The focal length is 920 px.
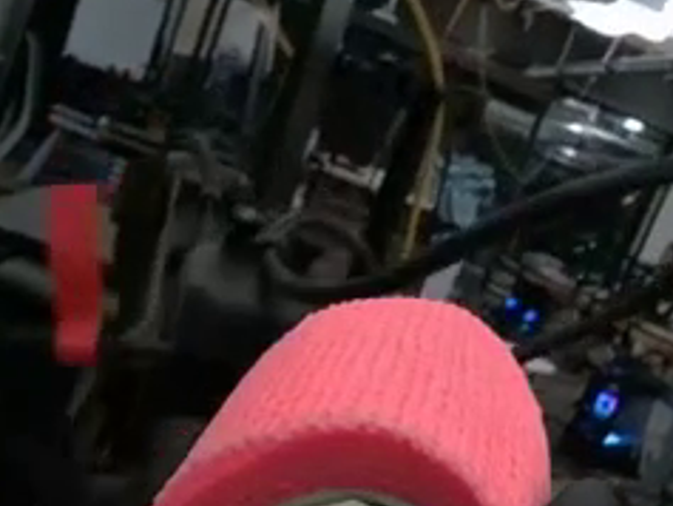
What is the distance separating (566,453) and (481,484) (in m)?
4.771

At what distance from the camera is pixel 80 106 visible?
5202 millimetres

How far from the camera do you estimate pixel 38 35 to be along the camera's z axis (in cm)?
528.8

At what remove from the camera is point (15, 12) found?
5.288 m

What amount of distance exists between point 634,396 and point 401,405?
481.2 centimetres

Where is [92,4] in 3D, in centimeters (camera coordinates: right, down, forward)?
(-135.0, -135.7, 529.0)

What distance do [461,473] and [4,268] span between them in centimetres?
101.2

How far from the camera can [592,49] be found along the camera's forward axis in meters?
5.620

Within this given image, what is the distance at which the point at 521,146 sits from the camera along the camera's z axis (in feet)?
18.630

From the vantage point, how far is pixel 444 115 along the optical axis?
4.340ft

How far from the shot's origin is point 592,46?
18.444 ft

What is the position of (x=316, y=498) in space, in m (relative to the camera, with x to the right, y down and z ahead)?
(-0.002, 0.025, 0.090)

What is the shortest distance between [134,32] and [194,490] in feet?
17.921

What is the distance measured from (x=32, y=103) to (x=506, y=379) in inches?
207.85

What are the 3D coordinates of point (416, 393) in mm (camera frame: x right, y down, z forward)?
(9, 15, 99)

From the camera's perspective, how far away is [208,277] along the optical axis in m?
0.287

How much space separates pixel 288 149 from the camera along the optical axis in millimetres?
986
